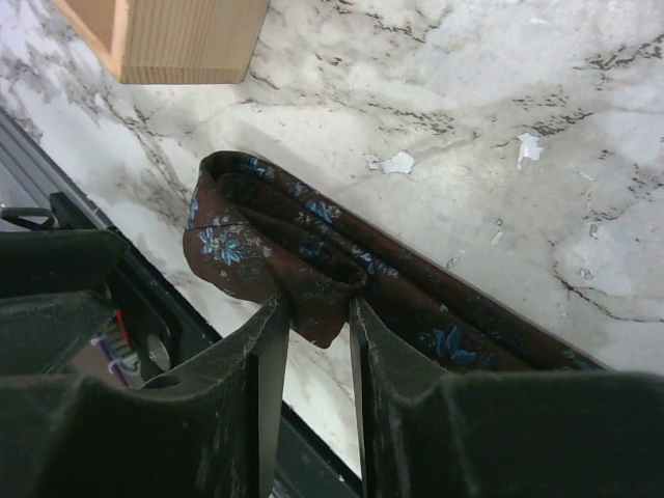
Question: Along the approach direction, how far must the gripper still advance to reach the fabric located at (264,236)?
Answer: 19 mm.

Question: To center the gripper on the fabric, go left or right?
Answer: Left.

